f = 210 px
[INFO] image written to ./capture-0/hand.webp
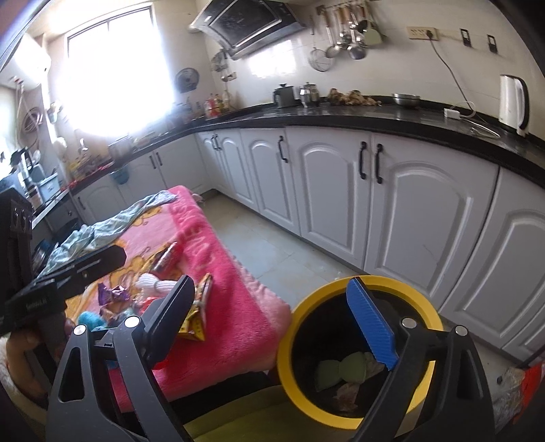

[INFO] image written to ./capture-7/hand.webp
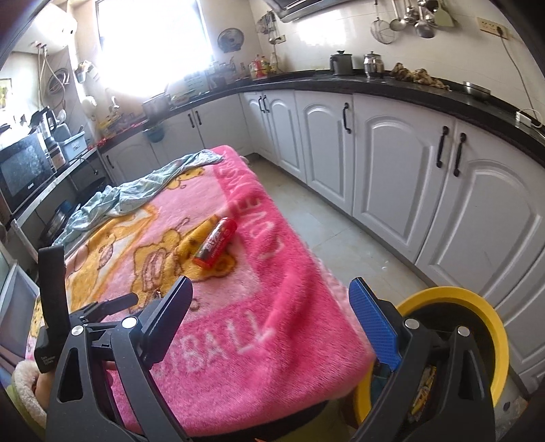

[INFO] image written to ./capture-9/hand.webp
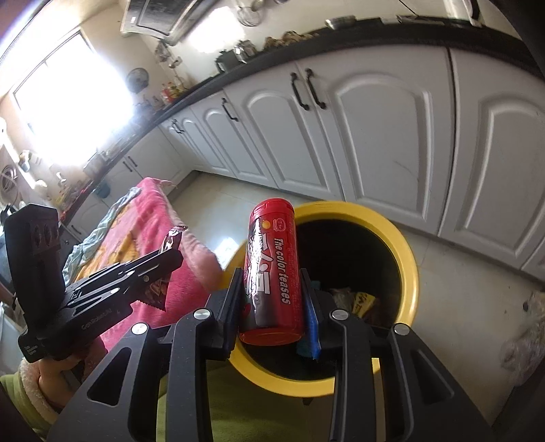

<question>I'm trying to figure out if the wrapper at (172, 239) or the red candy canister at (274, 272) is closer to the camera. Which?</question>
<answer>red candy canister</answer>
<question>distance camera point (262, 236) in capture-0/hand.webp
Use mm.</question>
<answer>1379</answer>
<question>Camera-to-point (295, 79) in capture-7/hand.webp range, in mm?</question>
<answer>951</answer>
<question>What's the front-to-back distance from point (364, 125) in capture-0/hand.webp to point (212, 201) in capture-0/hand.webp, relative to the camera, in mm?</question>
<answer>1470</answer>
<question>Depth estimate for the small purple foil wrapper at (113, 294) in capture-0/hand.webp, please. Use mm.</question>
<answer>327</answer>
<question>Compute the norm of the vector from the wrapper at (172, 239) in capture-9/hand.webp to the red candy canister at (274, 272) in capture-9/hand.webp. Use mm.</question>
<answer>114</answer>
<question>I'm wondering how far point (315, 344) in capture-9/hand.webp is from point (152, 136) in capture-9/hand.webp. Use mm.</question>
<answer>2024</answer>
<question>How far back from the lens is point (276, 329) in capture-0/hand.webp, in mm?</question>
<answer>268</answer>
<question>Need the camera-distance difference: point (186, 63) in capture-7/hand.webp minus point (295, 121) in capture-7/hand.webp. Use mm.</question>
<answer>474</answer>
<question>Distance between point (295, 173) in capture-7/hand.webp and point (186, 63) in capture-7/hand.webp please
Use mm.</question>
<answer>1637</answer>
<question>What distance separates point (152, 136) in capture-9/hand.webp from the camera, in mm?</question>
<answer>1557</answer>
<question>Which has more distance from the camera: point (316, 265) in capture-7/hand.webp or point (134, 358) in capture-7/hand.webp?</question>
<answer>point (316, 265) in capture-7/hand.webp</answer>
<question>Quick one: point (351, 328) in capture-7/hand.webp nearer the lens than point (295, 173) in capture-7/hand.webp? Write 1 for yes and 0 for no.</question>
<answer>1</answer>
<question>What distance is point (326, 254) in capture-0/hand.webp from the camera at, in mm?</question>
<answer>1110</answer>
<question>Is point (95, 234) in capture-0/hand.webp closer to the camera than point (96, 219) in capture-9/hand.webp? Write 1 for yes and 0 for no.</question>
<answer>1</answer>
